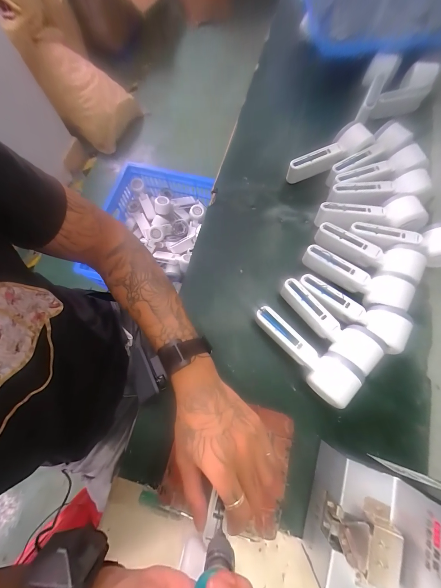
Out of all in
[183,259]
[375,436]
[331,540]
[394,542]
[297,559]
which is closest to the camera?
[394,542]

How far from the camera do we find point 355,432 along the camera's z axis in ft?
1.109

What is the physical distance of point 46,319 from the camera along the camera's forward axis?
275 millimetres

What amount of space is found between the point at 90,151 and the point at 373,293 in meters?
1.398

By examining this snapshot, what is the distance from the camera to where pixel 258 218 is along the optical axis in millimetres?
431

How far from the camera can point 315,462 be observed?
12.39 inches

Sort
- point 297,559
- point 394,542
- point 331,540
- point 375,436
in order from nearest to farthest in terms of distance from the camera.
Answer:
1. point 394,542
2. point 331,540
3. point 297,559
4. point 375,436

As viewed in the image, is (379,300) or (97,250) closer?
(97,250)

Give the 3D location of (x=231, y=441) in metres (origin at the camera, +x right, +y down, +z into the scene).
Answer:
(0.011, 0.150, 0.239)

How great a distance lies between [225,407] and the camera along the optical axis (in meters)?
0.264

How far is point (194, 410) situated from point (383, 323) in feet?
0.900

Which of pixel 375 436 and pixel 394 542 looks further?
pixel 375 436

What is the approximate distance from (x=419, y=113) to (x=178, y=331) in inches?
24.21

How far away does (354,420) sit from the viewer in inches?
13.40

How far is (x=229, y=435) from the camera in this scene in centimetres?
24.2

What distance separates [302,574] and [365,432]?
0.186 metres

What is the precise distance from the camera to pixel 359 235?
0.379 metres

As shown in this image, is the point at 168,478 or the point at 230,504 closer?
the point at 230,504

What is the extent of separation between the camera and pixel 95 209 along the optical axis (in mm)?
312

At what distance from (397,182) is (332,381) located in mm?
350

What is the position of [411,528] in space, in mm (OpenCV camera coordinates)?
(184, 226, 228)

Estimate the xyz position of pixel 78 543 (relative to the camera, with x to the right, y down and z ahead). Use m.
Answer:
(-0.114, 0.200, 0.189)

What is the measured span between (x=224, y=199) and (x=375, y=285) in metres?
0.287
